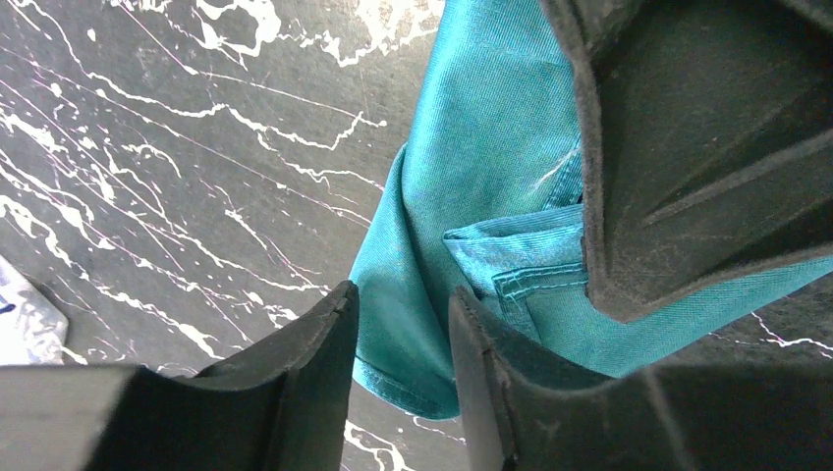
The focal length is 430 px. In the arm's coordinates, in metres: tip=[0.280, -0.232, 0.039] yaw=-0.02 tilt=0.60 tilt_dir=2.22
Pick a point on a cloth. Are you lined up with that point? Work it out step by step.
Cloth: at (475, 228)
Spot straight below the gripper: (403, 287)
Offset right in the picture ≈ 0.023 m
Offset up in the picture ≈ 0.024 m
Picture right, in the arm's axes = (cos(yaw), sin(yaw)) = (cos(-0.02), sin(-0.02)) = (1.000, -0.020)
Picture up, in the arm's axes = (-sin(yaw), cos(yaw)) = (0.020, 1.000)
Move = offset right × picture right + offset up × picture up = 0.023 × (1.000, -0.020) + 0.024 × (0.020, 1.000) = (0.023, 0.024) m
New position = tip + move = (0.280, -0.232) + (0.023, 0.024) = (0.303, -0.208) m
Length of the move = √(0.023² + 0.024²) = 0.033 m
Lined up (within 0.02 m)? 0.033 ≥ 0.02, so no
